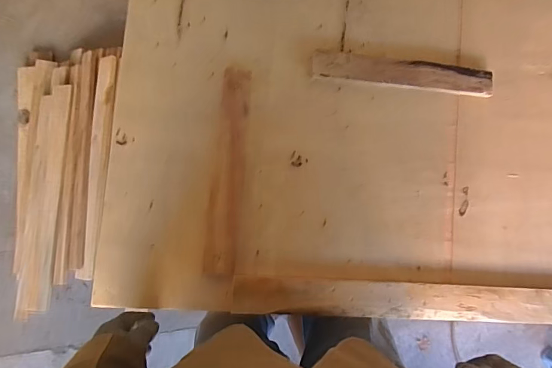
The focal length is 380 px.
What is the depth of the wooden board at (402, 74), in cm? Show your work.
Edges: (311, 62), (493, 84)
Real size ≈ 34.1 cm
Size in the image = √((493 − 311)² + (84 − 62)²) = 183 px
Distance = focal length × real size ÷ size in the image = 380 × 34.1 ÷ 183 = 70.8 cm
